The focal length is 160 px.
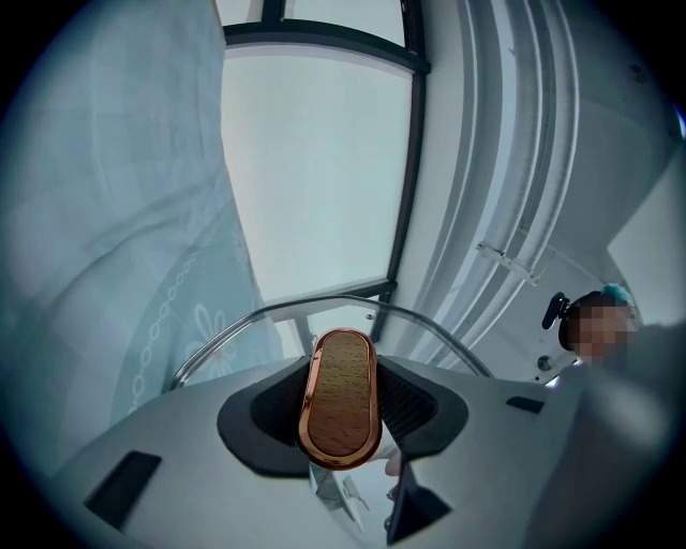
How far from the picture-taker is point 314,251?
106.8cm

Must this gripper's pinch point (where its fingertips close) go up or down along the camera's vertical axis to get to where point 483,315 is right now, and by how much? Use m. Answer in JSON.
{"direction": "down", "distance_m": 0.221}

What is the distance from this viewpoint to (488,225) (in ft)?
2.592

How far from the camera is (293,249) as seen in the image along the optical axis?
1.000 meters

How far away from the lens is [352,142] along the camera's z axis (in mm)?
764

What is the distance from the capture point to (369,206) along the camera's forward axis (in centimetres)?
103.9

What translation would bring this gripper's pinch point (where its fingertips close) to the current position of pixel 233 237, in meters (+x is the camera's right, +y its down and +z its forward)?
(-0.336, -0.169, 0.306)

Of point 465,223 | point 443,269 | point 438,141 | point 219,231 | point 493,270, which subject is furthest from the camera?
point 443,269

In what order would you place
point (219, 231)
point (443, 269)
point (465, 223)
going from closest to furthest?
1. point (219, 231)
2. point (465, 223)
3. point (443, 269)

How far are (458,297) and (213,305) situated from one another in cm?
139.9

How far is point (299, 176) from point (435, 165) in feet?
2.707

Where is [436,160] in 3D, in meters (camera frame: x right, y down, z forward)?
(0.569, -0.719, 0.793)

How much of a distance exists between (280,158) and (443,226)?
1031 mm

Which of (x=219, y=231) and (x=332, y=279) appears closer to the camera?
(x=219, y=231)

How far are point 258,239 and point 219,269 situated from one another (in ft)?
2.175

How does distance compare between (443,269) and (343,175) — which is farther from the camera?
(443,269)

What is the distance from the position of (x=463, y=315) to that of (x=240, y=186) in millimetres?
1704

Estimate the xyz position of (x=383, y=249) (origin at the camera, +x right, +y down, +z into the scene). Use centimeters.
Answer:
(31.9, -22.5, 130.1)

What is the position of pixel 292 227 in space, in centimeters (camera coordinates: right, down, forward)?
(-31.4, -29.2, 92.1)

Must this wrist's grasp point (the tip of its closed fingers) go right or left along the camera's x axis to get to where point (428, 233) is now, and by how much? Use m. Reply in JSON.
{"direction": "right", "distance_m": 0.566}

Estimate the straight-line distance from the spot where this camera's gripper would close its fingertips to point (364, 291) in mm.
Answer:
1277

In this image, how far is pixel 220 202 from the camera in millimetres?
328

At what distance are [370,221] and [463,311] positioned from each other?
3.233 feet

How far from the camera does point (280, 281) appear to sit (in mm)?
1089

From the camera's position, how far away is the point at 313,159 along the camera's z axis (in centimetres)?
75.1

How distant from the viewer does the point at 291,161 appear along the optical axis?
71.3 cm

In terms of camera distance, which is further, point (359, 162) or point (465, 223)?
point (465, 223)
